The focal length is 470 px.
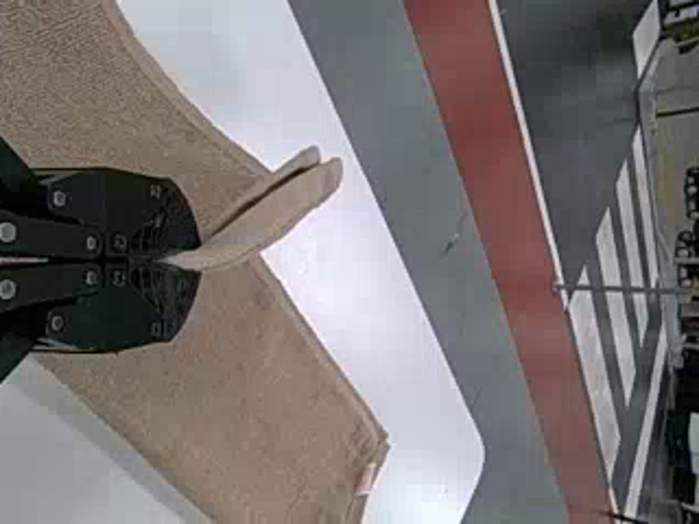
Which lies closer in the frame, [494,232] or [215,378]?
[215,378]

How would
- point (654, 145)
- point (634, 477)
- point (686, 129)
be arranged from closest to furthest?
point (634, 477)
point (654, 145)
point (686, 129)

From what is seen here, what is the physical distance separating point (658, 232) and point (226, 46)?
692.5cm

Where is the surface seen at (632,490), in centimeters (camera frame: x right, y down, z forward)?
(295.3, 238.3, 482.6)

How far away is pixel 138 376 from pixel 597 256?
4472 millimetres

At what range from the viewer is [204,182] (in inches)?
13.43

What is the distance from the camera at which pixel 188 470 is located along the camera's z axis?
0.337 m

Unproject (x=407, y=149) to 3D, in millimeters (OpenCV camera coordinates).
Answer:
(258, -499, 2091)

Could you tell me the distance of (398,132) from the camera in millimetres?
2042

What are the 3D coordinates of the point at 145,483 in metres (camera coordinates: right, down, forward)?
(-0.141, 0.153, 0.328)

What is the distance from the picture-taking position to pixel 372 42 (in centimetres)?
190.0

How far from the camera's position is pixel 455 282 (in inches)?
94.93

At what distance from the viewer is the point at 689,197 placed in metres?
7.635

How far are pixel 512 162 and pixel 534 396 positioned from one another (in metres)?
1.564

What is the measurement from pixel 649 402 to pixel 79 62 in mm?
6664

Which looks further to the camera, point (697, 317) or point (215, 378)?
point (697, 317)

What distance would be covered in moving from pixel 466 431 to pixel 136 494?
0.472 m

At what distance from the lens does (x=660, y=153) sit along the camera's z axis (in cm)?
609.8

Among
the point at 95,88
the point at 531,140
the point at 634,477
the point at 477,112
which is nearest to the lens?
the point at 95,88

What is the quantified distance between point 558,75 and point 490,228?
1617 mm

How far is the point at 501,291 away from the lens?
2.785m

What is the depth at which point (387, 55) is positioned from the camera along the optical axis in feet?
6.483

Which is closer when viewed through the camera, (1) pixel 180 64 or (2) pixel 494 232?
(1) pixel 180 64
